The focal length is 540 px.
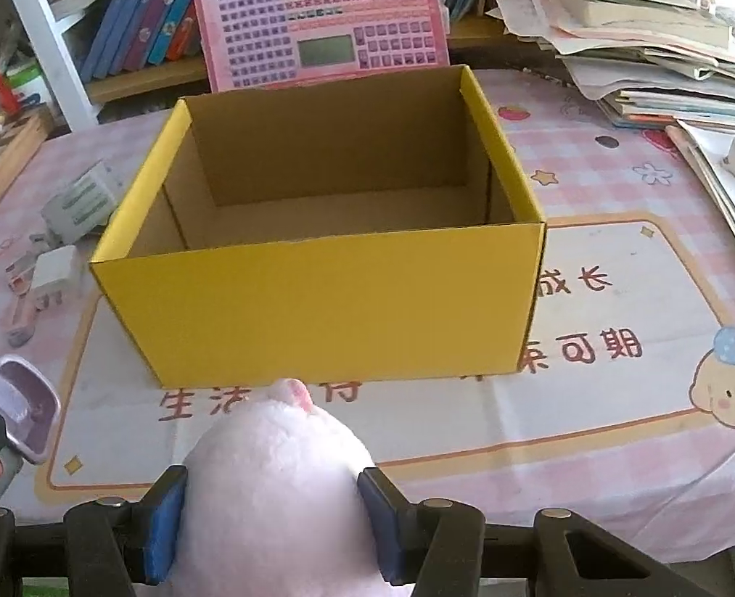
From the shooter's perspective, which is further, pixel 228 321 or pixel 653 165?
pixel 653 165

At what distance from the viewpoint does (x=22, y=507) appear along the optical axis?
28.7cm

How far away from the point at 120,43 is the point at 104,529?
32.82 inches

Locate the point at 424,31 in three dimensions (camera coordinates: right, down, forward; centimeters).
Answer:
(8.7, -35.6, 66.1)

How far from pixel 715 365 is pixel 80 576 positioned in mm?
400

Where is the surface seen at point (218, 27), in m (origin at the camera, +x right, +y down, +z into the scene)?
(-0.184, -0.369, 0.644)

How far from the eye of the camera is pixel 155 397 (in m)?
0.35

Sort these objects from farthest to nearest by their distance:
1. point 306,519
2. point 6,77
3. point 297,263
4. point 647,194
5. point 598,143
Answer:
point 6,77
point 598,143
point 647,194
point 297,263
point 306,519

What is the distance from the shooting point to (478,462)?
0.985 ft

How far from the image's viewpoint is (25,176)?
632 millimetres

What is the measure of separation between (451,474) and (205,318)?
16.7 cm

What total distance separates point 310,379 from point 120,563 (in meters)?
0.28

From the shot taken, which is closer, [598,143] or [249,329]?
[249,329]

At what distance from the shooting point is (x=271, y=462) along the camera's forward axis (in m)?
0.12

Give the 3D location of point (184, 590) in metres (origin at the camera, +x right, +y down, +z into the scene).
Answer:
(-0.035, 0.058, 0.091)

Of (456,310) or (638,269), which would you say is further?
(638,269)

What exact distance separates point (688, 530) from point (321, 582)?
12.49 inches

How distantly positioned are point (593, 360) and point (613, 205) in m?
0.19

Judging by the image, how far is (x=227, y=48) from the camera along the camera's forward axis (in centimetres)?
65.5

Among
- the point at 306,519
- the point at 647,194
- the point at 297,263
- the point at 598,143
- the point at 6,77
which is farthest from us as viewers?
the point at 6,77

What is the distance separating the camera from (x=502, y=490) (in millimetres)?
286

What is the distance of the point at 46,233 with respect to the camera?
476 mm

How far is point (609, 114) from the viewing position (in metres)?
0.57
